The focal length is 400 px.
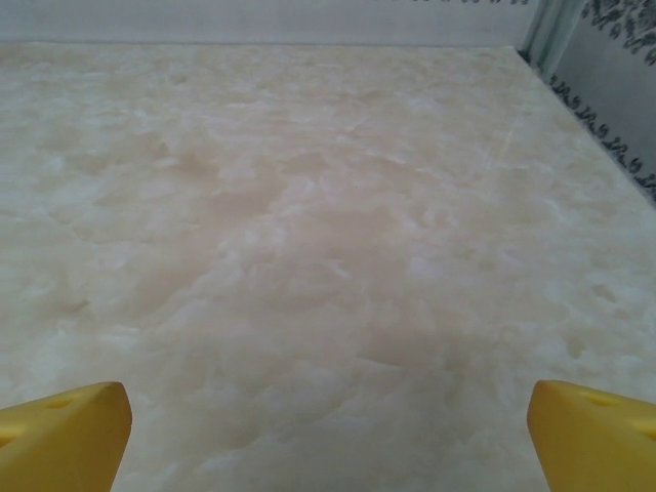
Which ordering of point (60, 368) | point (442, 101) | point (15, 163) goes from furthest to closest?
point (442, 101), point (15, 163), point (60, 368)

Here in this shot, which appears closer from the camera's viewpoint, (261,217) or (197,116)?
(261,217)

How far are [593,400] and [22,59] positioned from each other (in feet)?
1.740

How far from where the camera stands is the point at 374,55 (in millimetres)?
443

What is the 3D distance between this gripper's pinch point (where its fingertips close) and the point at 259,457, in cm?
9.9

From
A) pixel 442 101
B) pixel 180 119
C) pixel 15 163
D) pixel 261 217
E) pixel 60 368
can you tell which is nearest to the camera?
pixel 60 368

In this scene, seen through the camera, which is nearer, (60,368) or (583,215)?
(60,368)

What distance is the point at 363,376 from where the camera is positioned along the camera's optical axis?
19.8 centimetres

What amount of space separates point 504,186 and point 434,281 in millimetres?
115

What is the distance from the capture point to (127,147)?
1.026ft

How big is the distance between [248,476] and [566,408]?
13.3 cm

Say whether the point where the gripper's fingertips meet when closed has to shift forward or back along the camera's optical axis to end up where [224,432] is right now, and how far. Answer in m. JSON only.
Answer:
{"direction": "forward", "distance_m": 0.085}

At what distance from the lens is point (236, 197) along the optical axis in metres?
0.280

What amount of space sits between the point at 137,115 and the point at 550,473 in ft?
1.216

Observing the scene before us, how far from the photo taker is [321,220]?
26.8cm

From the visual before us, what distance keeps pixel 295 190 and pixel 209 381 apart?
0.480ft

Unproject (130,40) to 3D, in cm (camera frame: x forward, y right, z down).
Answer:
(46.8, -23.2, -24.6)

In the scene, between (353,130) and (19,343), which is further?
(353,130)

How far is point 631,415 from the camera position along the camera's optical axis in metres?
0.073

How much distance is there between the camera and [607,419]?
0.234ft

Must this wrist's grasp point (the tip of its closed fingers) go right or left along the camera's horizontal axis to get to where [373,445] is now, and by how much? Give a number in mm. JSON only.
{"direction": "right", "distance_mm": 19}

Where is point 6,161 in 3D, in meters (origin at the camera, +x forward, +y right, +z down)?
(0.295, -0.238, -0.066)

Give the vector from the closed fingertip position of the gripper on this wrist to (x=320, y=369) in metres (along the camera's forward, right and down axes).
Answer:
(0.106, -0.005, 0.024)

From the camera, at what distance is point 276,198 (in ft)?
0.922

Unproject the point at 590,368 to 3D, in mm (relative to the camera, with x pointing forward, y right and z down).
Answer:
(206, 136, 61)

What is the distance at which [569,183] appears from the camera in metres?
0.307

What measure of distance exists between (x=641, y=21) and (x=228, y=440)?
49.8 centimetres
